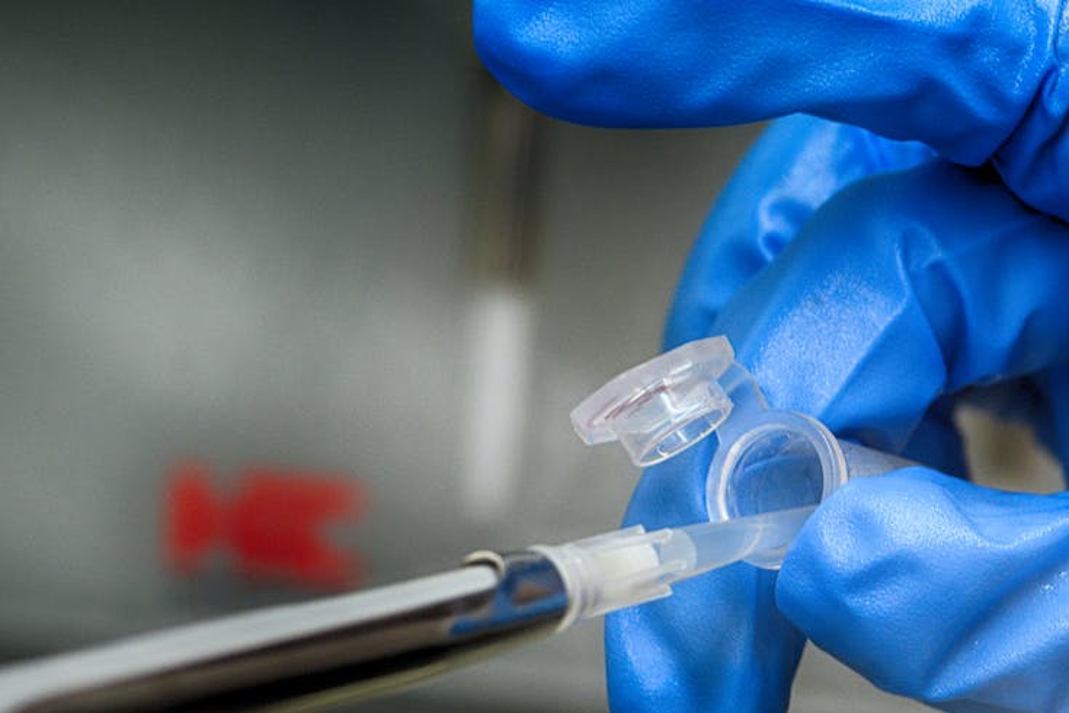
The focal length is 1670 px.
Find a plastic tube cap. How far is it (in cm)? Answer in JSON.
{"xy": [661, 402], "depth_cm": 14.9}
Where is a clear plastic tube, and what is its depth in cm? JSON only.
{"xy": [742, 437], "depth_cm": 15.2}
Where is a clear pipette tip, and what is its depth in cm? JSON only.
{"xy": [659, 556], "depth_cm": 14.3}
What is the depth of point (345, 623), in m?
0.113
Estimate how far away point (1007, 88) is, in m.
0.159
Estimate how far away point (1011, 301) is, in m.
0.174
